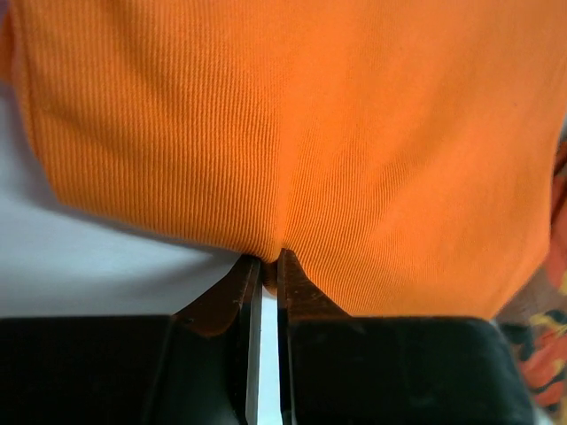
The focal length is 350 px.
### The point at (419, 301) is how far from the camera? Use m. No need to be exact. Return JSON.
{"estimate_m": 0.19}

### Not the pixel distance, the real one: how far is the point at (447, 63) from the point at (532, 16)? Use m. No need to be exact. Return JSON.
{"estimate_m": 0.07}

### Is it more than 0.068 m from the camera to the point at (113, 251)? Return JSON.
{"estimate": true}

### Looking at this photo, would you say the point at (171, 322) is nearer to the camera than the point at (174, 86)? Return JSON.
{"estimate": true}

